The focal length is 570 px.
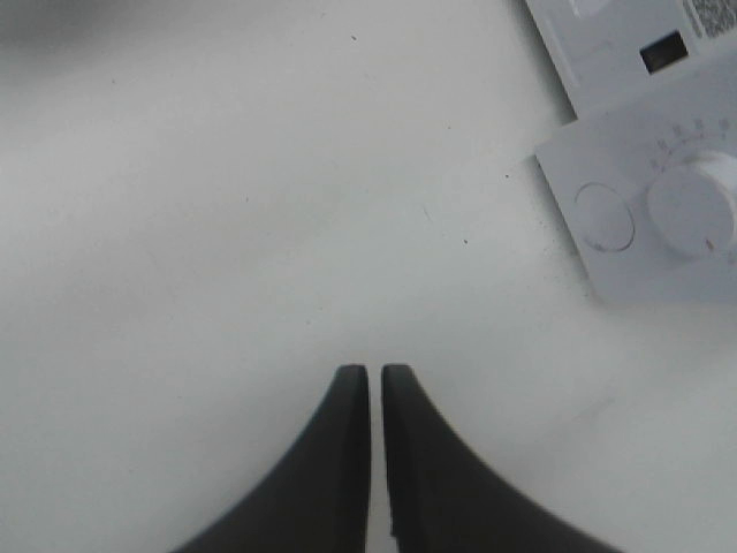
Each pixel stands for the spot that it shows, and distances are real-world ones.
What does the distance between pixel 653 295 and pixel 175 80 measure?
240mm

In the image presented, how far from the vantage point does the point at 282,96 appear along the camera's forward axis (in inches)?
11.25

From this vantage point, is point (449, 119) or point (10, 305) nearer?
point (10, 305)

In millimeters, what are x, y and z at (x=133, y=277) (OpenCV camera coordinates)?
(-106, 9, 260)

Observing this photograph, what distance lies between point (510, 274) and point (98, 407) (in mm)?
216

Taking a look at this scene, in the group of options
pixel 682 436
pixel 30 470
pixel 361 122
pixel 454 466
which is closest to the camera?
pixel 454 466

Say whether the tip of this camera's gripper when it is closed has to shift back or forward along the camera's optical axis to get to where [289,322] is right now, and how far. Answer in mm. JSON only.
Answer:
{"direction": "forward", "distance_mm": 161}

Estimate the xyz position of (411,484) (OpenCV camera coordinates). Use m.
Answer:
(0.005, 0.029, 0.074)

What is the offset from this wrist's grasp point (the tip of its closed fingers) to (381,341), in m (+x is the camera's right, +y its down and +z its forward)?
(0.006, 0.013, 0.176)

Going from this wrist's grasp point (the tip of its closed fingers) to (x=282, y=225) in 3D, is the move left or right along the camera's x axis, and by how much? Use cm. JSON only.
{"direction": "left", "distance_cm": 4.3}

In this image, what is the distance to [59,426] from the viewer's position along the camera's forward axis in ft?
0.813

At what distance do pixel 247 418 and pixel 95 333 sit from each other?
78 millimetres

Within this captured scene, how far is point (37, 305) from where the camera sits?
0.813 feet

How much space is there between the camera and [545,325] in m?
0.327

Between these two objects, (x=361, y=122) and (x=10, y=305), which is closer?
(x=10, y=305)

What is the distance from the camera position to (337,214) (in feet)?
0.957

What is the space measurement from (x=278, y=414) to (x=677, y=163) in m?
0.204

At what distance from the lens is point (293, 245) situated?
28.4 centimetres

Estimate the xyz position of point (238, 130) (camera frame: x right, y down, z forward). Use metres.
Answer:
(-0.063, -0.060, 0.278)

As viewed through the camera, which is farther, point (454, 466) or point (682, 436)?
point (682, 436)

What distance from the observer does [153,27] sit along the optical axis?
0.882 ft

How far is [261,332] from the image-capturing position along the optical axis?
0.277m

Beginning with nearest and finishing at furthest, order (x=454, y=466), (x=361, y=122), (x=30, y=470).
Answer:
(x=454, y=466)
(x=30, y=470)
(x=361, y=122)

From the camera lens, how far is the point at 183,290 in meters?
0.267

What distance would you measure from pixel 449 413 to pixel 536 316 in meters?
0.074

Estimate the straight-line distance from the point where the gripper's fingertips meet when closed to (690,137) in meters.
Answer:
0.165

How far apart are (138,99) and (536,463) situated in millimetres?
278
